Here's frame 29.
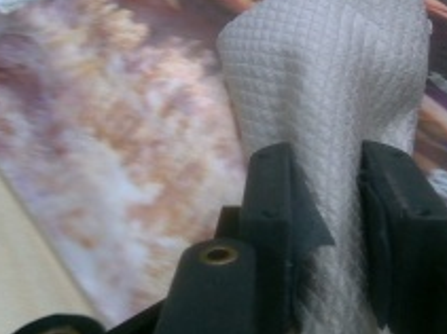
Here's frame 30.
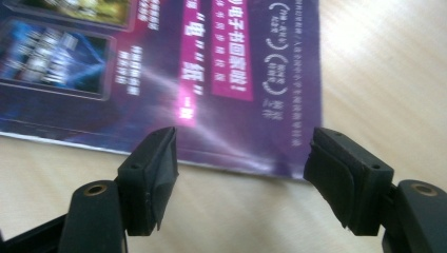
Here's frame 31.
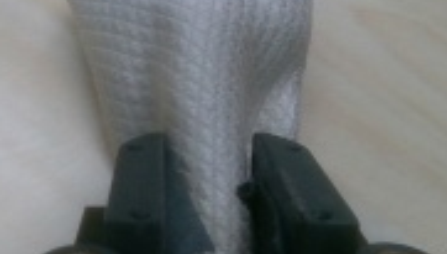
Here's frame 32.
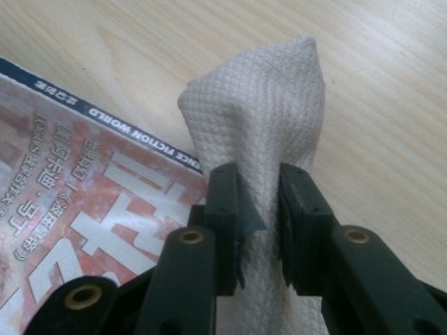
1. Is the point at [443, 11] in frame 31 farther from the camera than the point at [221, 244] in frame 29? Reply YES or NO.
YES
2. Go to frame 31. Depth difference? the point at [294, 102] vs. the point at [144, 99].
1.0 inches
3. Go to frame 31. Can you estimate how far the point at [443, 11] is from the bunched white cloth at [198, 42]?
4.1 inches
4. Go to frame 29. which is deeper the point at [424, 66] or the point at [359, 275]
The point at [424, 66]
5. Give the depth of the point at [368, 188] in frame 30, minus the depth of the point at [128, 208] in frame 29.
-2.1 inches
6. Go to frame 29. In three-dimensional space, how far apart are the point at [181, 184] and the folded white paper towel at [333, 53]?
2.1 inches
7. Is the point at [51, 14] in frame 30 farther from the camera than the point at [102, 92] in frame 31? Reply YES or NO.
YES
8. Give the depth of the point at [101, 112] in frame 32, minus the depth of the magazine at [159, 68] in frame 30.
-1.1 inches
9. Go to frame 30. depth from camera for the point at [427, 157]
5.6 inches
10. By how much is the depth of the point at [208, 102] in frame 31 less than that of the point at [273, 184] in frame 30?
1.1 inches
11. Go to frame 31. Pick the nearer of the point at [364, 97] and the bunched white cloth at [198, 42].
The bunched white cloth at [198, 42]
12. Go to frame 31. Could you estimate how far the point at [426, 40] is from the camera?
6.5 inches
